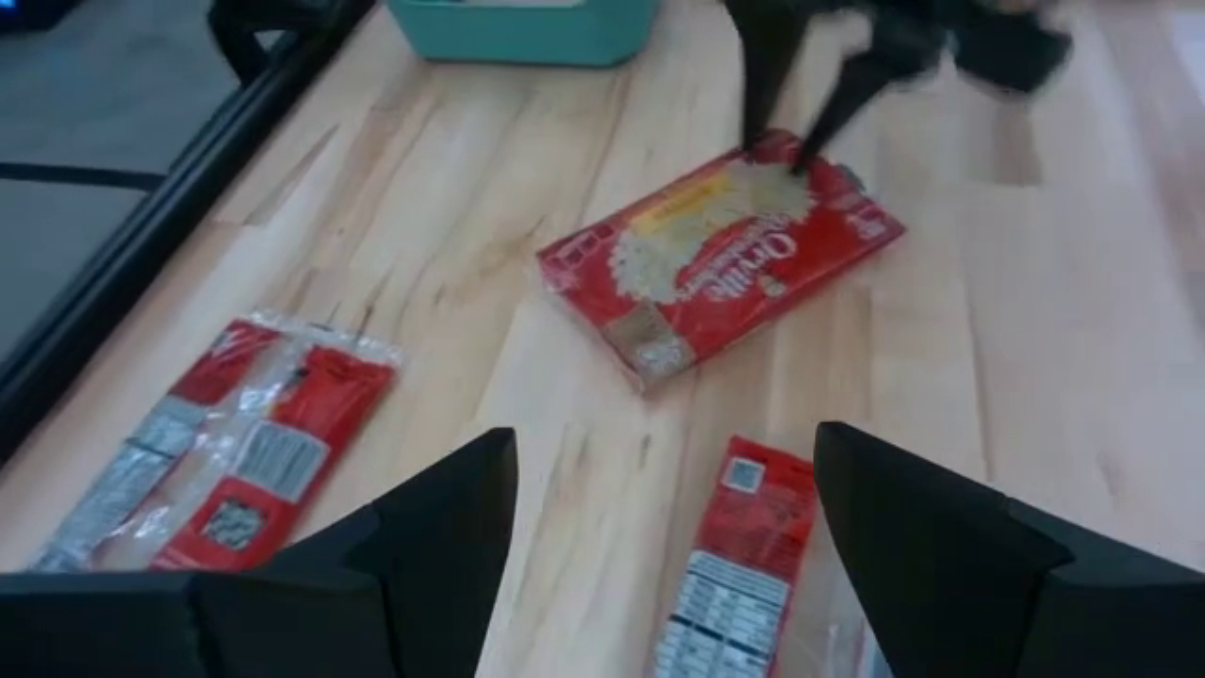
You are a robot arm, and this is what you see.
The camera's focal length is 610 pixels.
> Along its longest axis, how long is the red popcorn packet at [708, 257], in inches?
Maybe 6.3 inches.
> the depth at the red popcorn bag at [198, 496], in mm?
I'd estimate 261 millimeters.
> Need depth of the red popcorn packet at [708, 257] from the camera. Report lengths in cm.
It's 30.3 centimeters away.
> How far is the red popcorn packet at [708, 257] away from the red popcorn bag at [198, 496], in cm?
Roughly 25.5 centimeters.
